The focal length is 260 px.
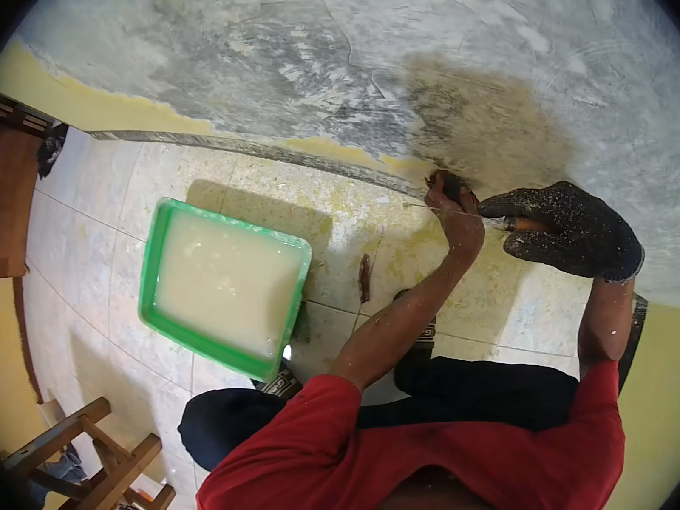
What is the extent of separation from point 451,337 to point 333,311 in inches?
12.12

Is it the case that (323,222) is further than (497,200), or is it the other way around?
(323,222)

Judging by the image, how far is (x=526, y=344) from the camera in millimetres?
582

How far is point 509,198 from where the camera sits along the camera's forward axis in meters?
0.184

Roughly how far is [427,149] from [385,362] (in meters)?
0.302

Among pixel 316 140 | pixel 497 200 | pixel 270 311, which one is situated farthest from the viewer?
pixel 270 311

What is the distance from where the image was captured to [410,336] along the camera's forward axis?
342 mm

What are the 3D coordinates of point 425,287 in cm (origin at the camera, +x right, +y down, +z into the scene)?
(12.3, 4.8, 36.1)

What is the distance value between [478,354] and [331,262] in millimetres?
459

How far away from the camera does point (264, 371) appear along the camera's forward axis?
1.567 ft

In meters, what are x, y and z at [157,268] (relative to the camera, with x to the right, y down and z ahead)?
(-0.440, 0.031, 0.517)

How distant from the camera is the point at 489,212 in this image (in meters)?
0.205

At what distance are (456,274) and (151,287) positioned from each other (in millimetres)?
647

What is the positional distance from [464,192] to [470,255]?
0.353 ft

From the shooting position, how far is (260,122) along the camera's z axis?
38.9cm

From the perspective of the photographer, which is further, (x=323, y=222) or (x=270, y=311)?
(x=323, y=222)

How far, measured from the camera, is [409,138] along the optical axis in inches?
12.47

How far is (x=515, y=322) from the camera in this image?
581 millimetres

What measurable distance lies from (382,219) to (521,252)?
0.421 meters

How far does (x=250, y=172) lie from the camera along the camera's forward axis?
1.948ft

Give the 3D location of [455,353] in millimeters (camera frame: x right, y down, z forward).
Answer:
(299, 257, 600)

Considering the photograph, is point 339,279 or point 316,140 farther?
point 339,279

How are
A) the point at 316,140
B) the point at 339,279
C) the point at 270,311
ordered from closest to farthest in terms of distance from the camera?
the point at 316,140 < the point at 270,311 < the point at 339,279
